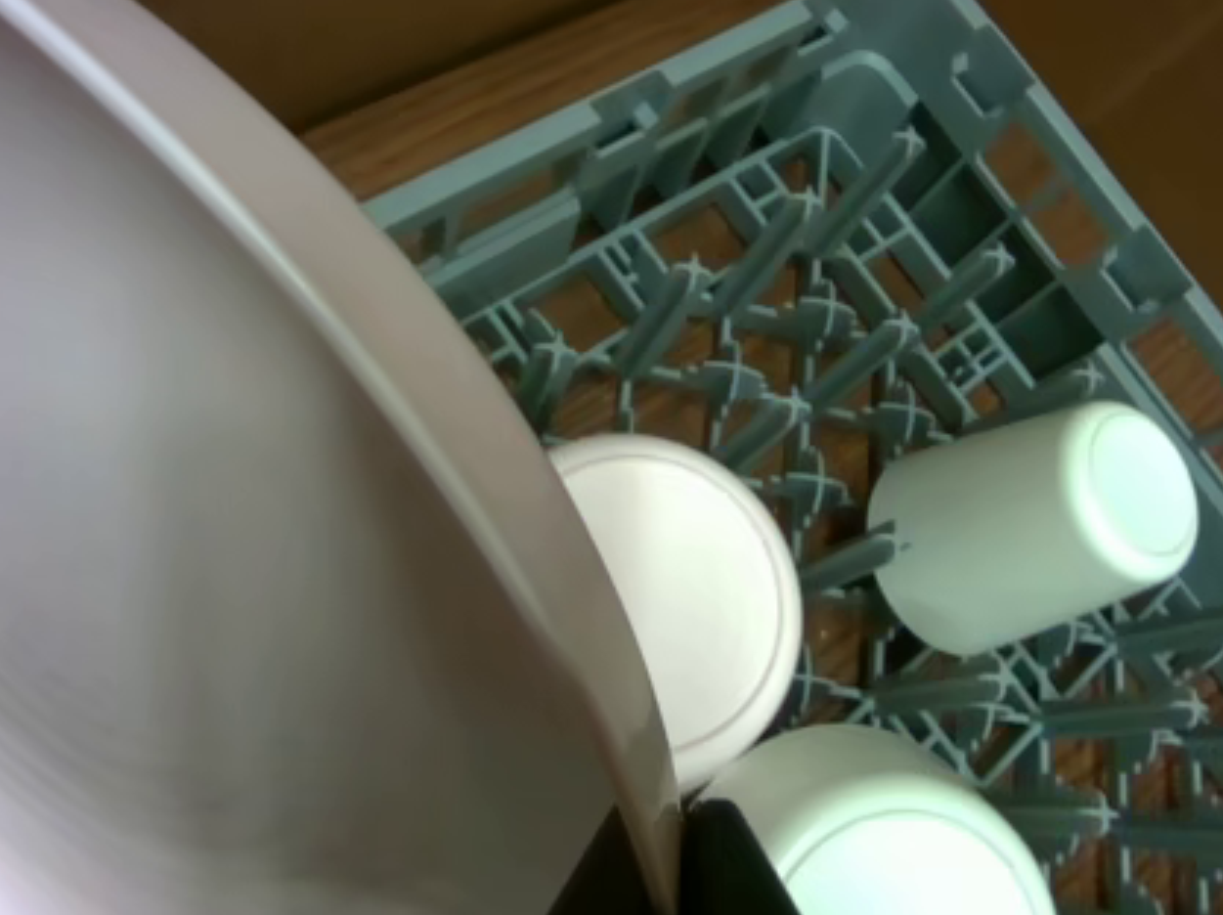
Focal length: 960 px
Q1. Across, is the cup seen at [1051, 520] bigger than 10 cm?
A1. No

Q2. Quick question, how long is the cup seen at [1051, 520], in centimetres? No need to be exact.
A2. 10

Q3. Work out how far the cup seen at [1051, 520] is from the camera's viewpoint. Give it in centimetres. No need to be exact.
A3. 28

